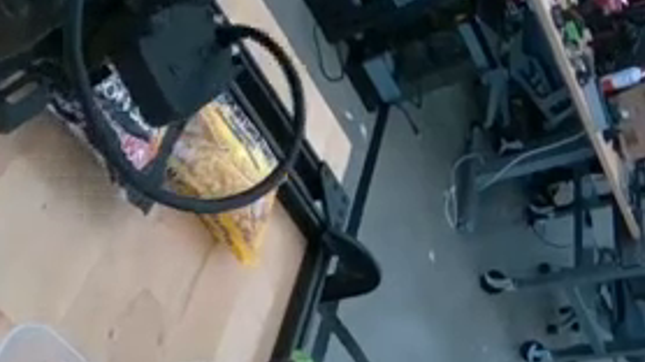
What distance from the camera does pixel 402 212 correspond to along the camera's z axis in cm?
316.5

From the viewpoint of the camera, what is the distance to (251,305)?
0.661 m

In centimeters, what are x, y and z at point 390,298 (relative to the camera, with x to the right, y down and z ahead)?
(24.3, 44.1, 289.1)

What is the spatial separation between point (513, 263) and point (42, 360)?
395.8cm

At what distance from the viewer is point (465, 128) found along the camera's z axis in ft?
13.443

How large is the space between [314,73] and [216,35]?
7.876 feet

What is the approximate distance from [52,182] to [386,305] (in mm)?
2432

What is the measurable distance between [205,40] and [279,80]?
0.392 metres

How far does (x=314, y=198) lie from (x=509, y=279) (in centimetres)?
326.0

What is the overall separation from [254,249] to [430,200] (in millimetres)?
2875

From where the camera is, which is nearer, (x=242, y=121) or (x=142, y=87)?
(x=142, y=87)

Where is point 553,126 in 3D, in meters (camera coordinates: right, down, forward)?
(1.117, -0.256, 4.133)

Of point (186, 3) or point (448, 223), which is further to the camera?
point (448, 223)

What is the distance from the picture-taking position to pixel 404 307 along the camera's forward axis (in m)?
2.972

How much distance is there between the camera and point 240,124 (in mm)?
652

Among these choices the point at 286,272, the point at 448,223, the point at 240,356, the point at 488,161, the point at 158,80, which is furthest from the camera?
the point at 488,161

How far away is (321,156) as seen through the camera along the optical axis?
2.737 feet

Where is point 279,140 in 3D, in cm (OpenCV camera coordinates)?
(-4.5, -3.9, 76.0)

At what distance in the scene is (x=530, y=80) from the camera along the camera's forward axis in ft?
13.397

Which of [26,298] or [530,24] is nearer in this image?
[26,298]

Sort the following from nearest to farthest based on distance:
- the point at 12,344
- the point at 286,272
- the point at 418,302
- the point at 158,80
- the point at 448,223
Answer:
the point at 158,80 → the point at 12,344 → the point at 286,272 → the point at 418,302 → the point at 448,223

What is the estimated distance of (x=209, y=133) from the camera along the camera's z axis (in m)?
0.605

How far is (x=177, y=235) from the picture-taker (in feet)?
1.949
